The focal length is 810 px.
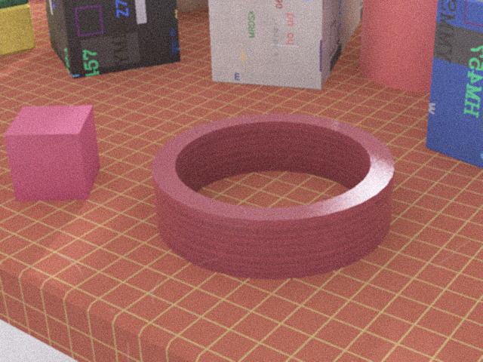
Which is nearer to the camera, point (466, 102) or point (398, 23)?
point (466, 102)

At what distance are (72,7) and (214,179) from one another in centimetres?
16.5

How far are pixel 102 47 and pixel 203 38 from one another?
88 mm

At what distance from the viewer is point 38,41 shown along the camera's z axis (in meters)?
0.540

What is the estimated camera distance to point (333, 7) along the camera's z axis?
0.456m

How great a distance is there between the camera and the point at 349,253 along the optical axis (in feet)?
0.944

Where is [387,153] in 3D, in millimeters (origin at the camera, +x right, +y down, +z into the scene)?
(57, -11, 316)

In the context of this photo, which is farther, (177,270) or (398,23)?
(398,23)

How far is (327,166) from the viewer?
0.348m

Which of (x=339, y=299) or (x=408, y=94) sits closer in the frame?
(x=339, y=299)

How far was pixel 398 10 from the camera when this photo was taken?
42.4 centimetres

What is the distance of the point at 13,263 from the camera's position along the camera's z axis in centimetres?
29.8

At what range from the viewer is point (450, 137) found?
1.187 ft

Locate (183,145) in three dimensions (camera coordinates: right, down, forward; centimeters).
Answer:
(-2.3, -1.5, 32.9)

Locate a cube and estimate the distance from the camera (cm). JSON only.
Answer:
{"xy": [53, 153], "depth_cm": 33.0}

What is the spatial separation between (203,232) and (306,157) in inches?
3.33

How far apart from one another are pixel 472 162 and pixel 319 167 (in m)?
0.069

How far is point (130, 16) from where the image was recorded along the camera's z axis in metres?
0.470
